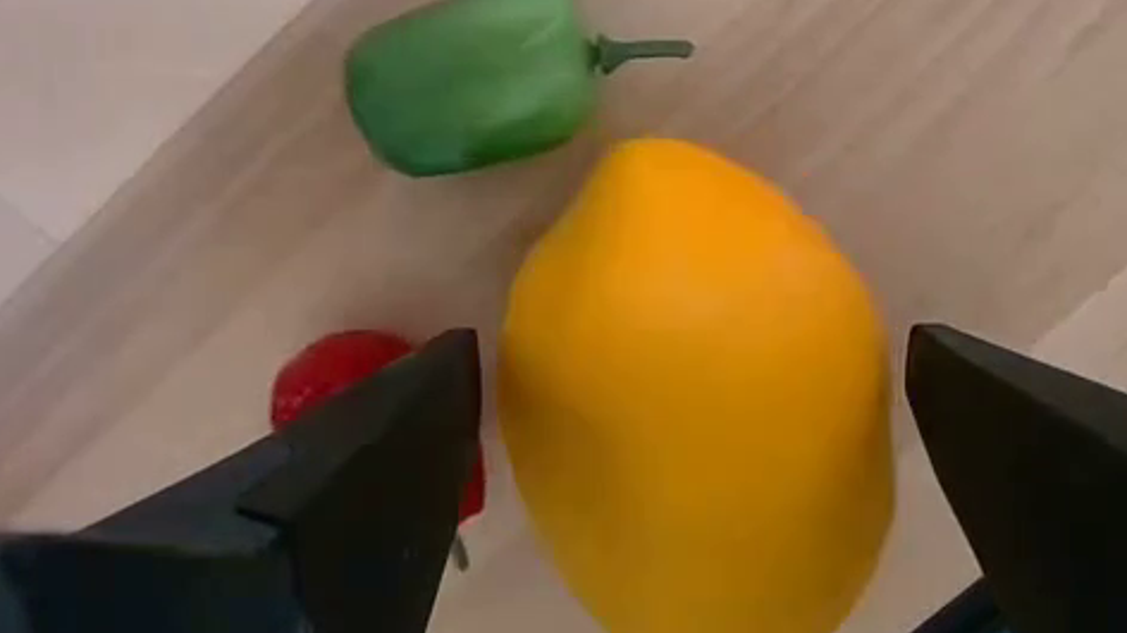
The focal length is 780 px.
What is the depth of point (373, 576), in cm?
7.6
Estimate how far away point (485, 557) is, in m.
0.14
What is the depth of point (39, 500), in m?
0.12
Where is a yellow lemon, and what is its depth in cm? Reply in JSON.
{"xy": [693, 347], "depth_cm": 8.8}
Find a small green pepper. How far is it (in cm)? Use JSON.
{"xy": [476, 70], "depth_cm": 9.4}
